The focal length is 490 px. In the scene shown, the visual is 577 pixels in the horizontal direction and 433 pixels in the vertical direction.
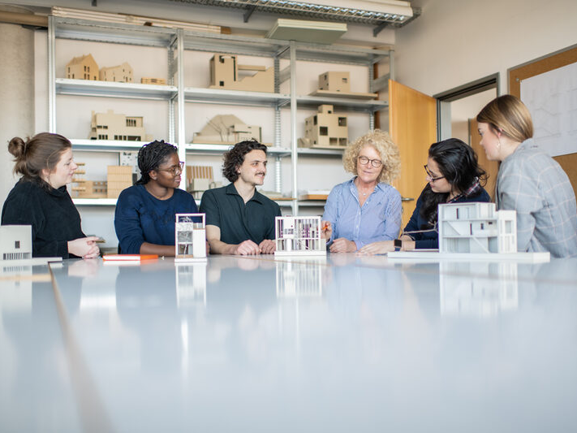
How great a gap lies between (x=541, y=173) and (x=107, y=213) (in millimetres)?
3779

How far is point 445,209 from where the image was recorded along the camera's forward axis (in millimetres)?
1477

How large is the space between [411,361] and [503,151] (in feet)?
6.29

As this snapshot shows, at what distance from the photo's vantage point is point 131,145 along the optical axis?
423 centimetres

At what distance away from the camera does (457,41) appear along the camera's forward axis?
176 inches

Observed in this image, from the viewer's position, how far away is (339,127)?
4.89m

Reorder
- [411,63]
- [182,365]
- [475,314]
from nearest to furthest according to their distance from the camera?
[182,365] → [475,314] → [411,63]

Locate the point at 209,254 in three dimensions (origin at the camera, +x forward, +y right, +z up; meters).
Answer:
(2.37, -0.38, -0.18)

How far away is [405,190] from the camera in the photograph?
4.60 m

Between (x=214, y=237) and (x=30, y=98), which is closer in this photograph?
(x=214, y=237)

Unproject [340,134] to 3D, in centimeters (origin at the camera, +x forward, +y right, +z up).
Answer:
(489, 51, 81)

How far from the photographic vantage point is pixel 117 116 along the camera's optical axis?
4.19 metres

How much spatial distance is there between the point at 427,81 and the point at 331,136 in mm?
1111

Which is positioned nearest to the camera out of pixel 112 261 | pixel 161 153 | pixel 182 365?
pixel 182 365

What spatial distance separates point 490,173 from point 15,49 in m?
5.06

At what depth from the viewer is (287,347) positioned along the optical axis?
0.30 metres

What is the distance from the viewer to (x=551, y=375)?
241 mm

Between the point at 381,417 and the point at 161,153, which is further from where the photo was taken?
the point at 161,153

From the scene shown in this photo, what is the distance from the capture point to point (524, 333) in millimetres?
328

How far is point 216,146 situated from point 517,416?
437 centimetres

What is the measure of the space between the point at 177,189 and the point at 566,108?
8.80 feet

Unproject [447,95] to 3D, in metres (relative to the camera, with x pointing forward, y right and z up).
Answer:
(4.71, 1.52, 1.16)

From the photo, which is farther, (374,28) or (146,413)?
(374,28)
